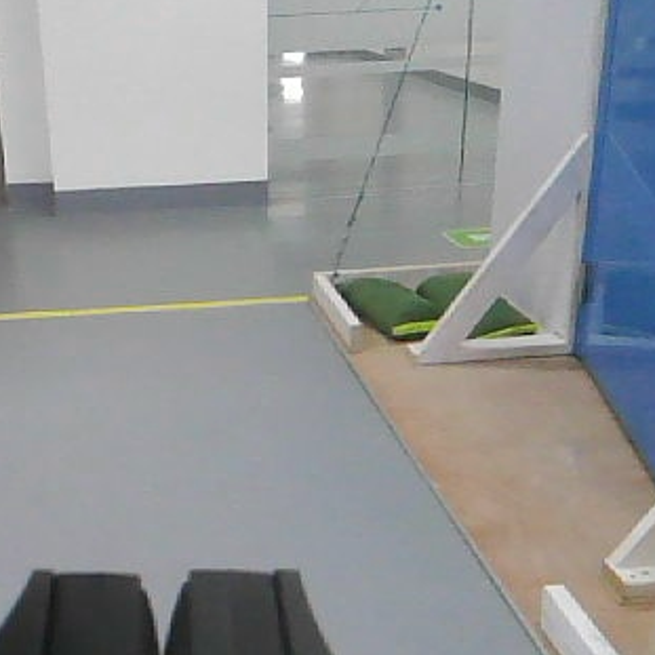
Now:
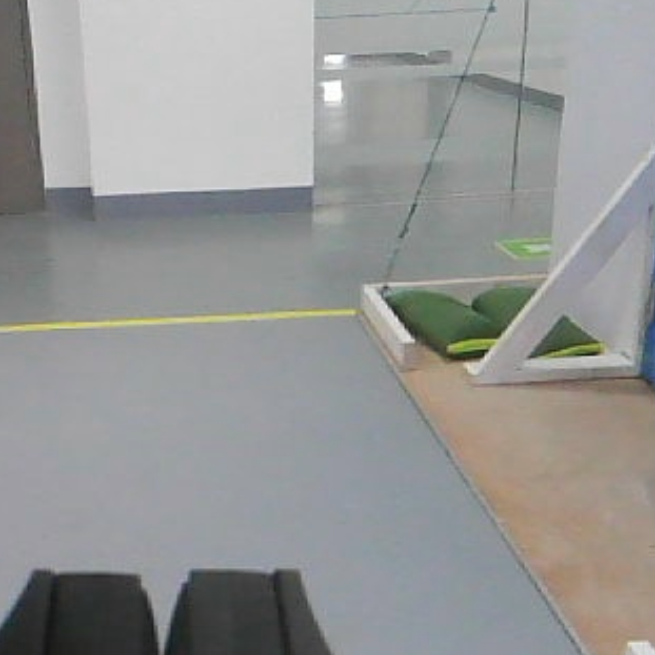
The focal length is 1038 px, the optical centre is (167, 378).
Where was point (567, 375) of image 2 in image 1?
[504, 354]
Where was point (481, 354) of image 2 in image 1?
[423, 336]
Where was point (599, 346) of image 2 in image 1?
[533, 326]
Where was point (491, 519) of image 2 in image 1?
[429, 485]
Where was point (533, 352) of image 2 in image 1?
[472, 333]
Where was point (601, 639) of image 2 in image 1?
[524, 586]
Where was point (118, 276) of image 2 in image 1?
[79, 268]
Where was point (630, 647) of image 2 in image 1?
[547, 591]
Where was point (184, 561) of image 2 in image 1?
[141, 528]
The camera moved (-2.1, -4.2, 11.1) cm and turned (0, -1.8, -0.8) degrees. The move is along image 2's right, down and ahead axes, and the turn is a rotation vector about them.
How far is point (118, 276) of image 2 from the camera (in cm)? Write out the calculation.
Same point in image 1: (79, 268)
Lens distortion: small
Without the rotation = (79, 268) rotated by (0, 1.8, 0.8) degrees = (113, 267)
Parallax in y = 267 - 276 = -9 px, too small to triangulate
Depth: about 363.5 cm
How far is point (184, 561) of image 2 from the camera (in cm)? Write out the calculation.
Same point in image 1: (141, 528)
Lens distortion: small
Without the rotation = (141, 528) rotated by (0, 1.8, 0.8) degrees = (172, 528)
Parallax in y = 528 - 561 = -33 px
Pixels from centre = 528 - 378 = 150 px
Depth = (focal length * move down - pixels from centre * move ahead) / parallax = (1038 * (-4.2) - 150 * 11.1) / (-33) = (-4359.6 - 1665) / (-33) = -6024.6 / (-33) = 182.6 cm
